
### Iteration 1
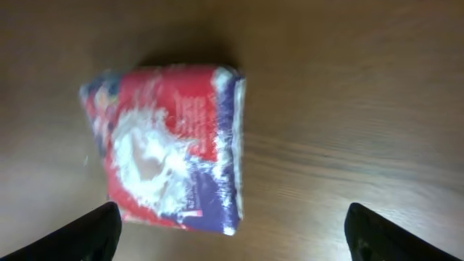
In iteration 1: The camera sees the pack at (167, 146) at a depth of 16.4 centimetres.
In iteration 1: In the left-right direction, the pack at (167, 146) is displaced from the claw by 4.4 centimetres left.

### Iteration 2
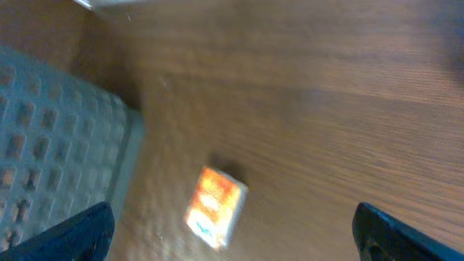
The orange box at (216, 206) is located 17.6 centimetres from the end effector's fingertips.
